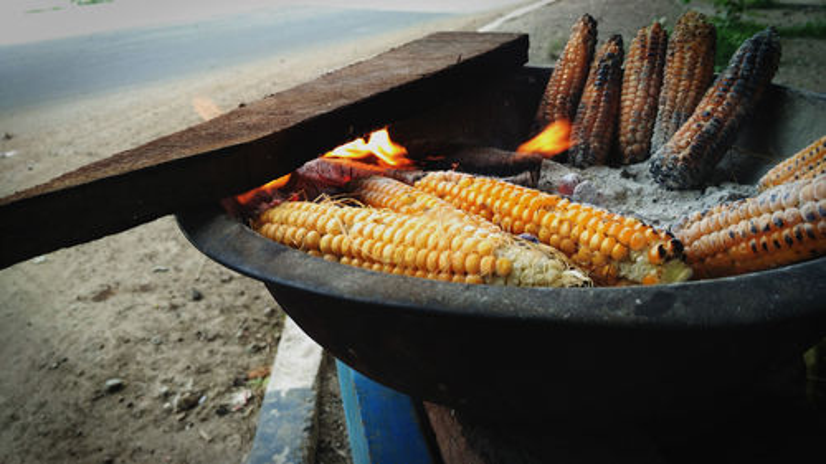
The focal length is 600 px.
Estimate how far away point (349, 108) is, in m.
0.421
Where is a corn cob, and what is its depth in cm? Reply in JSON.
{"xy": [415, 245], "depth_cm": 32.3}
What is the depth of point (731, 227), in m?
0.310
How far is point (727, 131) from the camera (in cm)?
45.3
